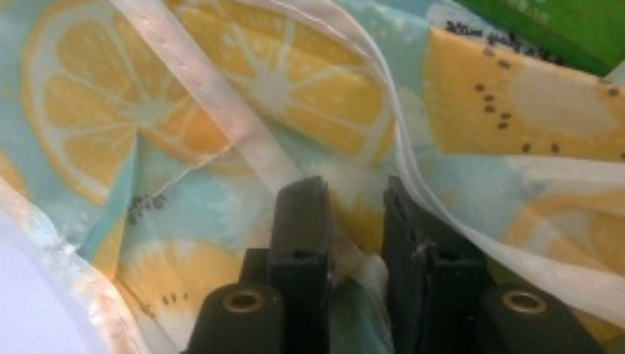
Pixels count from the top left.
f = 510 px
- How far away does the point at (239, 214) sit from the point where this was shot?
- Depth: 109 millimeters.
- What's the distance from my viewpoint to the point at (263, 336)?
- 62 millimeters, roughly.
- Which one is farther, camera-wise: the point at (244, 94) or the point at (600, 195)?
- I'd go with the point at (244, 94).
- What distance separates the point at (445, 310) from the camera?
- It's 75 millimeters away.
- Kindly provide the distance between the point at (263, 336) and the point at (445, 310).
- Around 29 millimeters.
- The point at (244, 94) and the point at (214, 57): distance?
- 12 millimeters or so.
